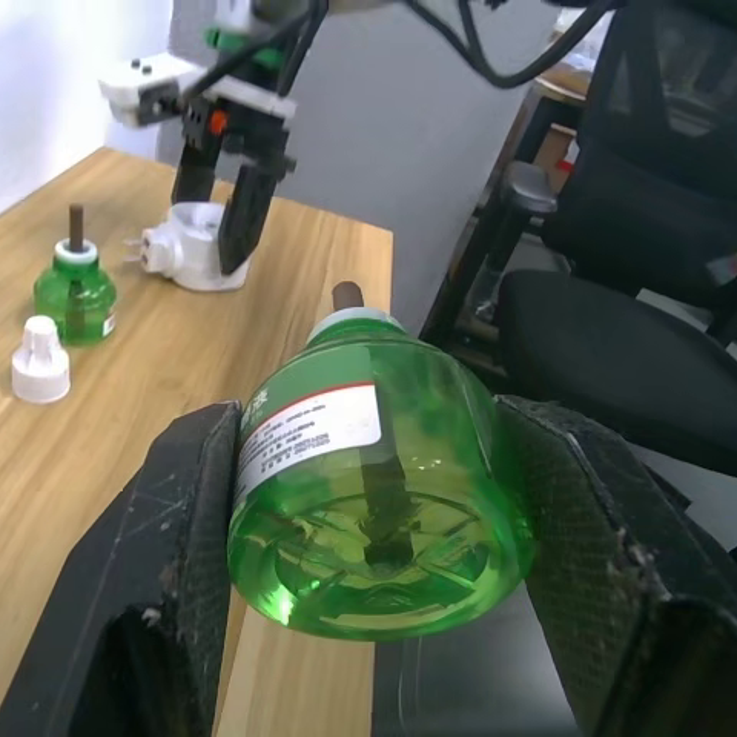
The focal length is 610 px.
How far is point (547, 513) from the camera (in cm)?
7.6
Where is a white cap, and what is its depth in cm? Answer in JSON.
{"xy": [40, 364], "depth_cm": 29.0}
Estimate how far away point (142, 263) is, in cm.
41.0
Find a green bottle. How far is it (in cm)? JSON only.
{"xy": [378, 525], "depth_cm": 7.6}
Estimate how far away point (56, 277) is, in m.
0.324
